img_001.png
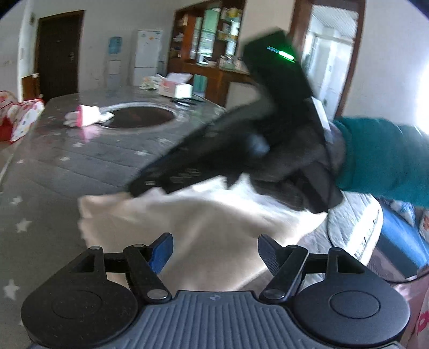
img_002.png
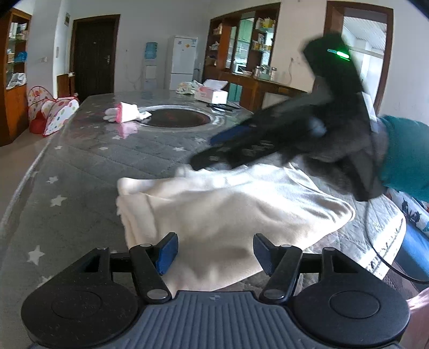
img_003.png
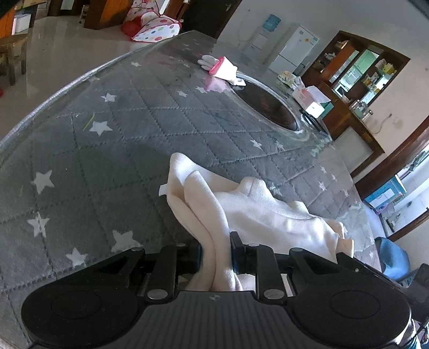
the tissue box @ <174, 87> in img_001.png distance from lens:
70.3 cm
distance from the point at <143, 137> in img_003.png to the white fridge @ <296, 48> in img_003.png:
418.7 cm
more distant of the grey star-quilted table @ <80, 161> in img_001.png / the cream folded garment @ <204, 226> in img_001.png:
the grey star-quilted table
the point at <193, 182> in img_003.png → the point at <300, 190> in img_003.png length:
22.7 cm
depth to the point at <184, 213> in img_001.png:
19.6 cm
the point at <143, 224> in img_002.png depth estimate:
17.6 cm
